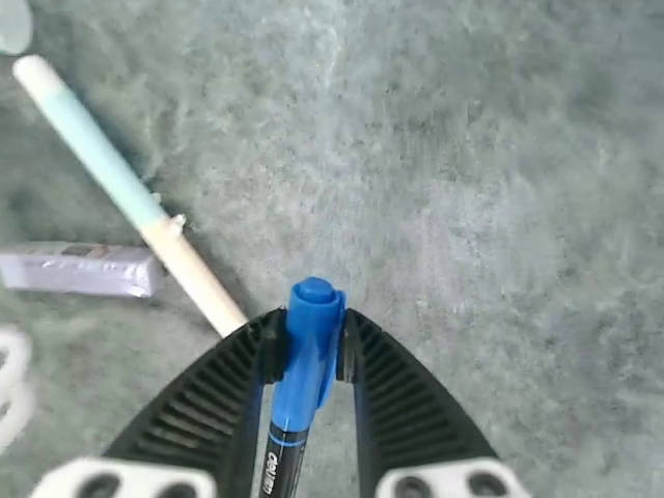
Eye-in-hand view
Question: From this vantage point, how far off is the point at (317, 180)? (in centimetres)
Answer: 18.9 centimetres

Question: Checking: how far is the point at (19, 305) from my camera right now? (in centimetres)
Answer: 20.9 centimetres

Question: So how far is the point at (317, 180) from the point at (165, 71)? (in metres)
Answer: 0.069 metres

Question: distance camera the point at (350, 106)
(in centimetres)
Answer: 17.9 centimetres

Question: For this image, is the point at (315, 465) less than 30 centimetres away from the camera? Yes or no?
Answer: yes

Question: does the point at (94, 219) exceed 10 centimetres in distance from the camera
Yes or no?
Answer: yes

